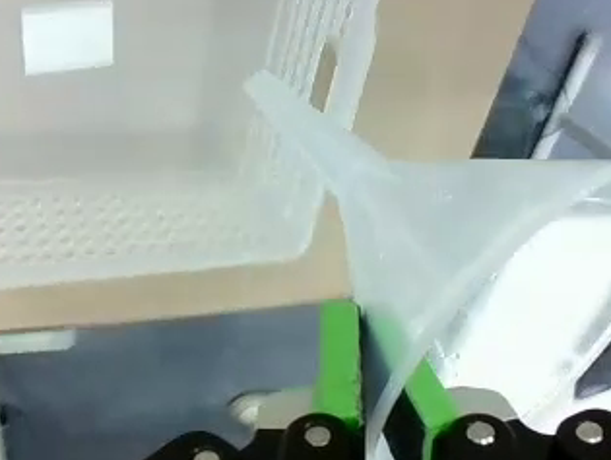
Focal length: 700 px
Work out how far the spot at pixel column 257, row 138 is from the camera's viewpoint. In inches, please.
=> 18.0in, roughly.
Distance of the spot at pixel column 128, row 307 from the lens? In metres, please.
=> Somewhere near 0.496m.
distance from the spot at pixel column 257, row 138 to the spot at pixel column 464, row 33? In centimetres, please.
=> I get 16.9cm.
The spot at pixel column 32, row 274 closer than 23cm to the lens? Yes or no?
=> No
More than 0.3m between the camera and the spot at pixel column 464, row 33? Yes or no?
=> Yes
